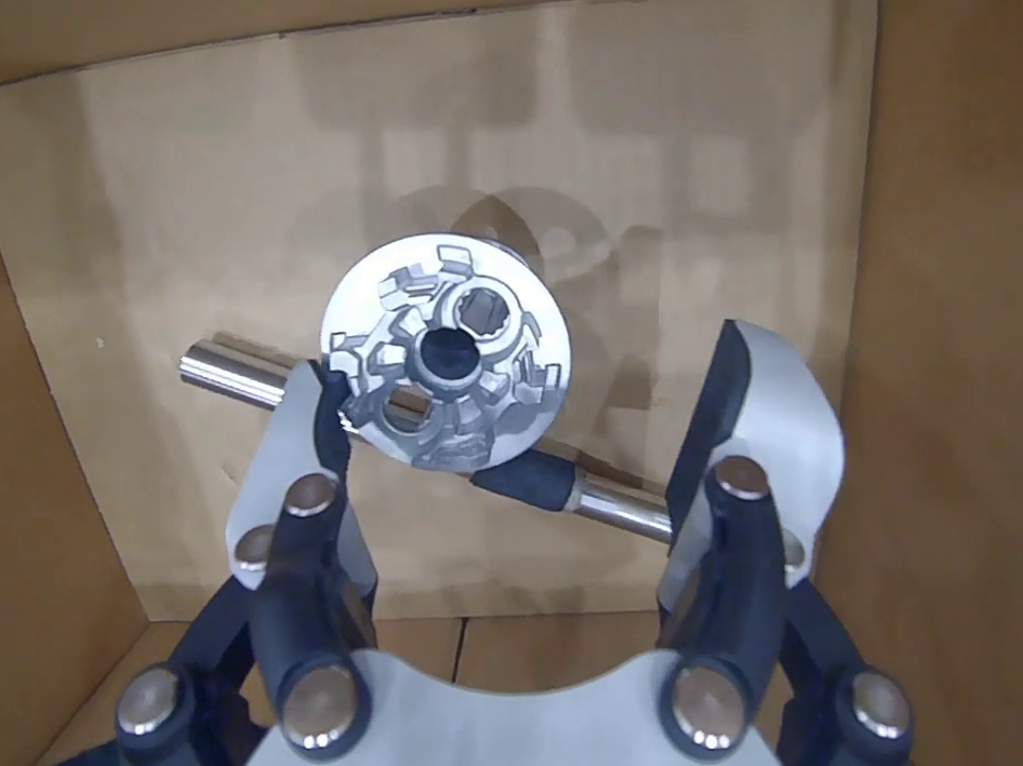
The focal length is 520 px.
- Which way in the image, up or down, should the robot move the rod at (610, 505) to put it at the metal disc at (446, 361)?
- up
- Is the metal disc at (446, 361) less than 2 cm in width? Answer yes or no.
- no
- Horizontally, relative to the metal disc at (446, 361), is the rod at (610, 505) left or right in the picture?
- right
